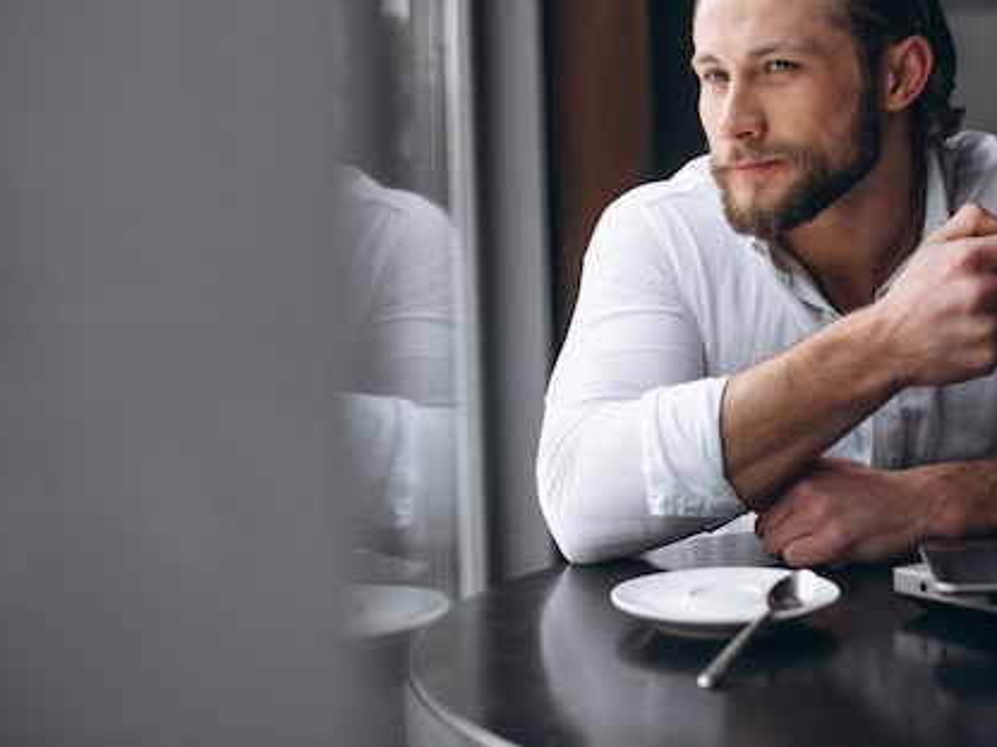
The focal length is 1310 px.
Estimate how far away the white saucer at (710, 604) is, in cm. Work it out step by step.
Opposite edges: (609, 596), (840, 596)
Real size across the line of sight: about 15.6 cm
Size in pixels = 840 - 609 = 231 px
Depth = focal length * real size / size in pixels = 1310 * 15.6 / 231 = 88.5 cm
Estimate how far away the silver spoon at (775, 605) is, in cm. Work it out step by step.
Opposite edges: (695, 682), (803, 577)
Real size across the line of sight: about 9.8 cm
Size in pixels = sqrt((803 - 695)^2 + (682 - 577)^2) = 151 px
Depth = focal length * real size / size in pixels = 1310 * 9.8 / 151 = 85.0 cm
